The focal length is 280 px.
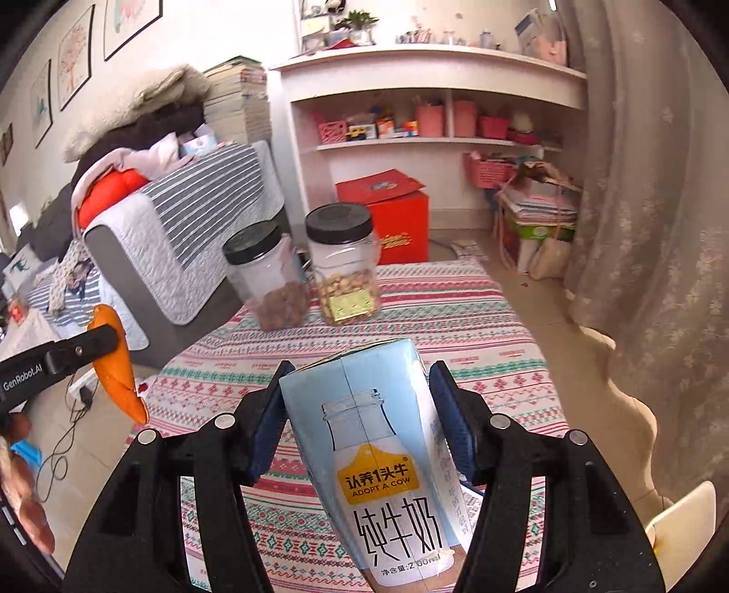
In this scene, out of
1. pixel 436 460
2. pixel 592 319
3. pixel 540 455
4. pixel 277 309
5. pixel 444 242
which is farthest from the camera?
pixel 444 242

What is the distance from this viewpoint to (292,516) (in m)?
0.22

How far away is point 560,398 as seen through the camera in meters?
0.54

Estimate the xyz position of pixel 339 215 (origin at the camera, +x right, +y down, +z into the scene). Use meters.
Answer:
(-0.035, -0.112, 0.371)

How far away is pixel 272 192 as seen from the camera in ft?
3.19

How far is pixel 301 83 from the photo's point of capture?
1.887ft

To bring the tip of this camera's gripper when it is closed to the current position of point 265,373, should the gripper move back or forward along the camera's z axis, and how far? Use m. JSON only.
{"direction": "forward", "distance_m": 0.246}

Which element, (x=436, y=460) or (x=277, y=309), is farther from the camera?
(x=277, y=309)

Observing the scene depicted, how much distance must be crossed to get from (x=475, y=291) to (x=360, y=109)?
84.3 cm

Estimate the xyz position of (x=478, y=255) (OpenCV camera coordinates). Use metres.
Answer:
(0.450, -0.168, 1.046)

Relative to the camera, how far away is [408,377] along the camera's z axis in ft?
0.31

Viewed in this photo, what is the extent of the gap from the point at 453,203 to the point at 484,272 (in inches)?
30.96

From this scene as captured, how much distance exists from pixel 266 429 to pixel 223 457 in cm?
2.0

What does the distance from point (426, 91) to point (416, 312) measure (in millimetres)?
851

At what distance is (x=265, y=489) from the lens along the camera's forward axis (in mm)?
244

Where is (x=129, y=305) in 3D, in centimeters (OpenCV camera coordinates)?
(-56.1, 1.8, 49.6)

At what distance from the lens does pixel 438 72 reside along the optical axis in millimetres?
534

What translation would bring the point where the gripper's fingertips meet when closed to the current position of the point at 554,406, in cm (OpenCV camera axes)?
(23.8, 10.0, 14.5)

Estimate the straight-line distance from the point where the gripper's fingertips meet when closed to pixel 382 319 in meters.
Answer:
0.31

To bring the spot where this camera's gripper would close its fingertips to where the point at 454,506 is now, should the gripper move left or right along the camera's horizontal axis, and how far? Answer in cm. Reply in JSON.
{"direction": "right", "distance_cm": 3.1}

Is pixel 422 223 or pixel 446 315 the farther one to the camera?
pixel 422 223

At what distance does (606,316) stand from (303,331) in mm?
797

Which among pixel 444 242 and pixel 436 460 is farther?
pixel 444 242

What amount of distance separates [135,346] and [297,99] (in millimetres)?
820

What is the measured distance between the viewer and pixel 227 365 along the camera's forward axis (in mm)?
394

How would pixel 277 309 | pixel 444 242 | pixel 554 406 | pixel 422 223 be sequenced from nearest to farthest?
pixel 554 406, pixel 277 309, pixel 422 223, pixel 444 242

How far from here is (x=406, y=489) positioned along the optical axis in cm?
7.7
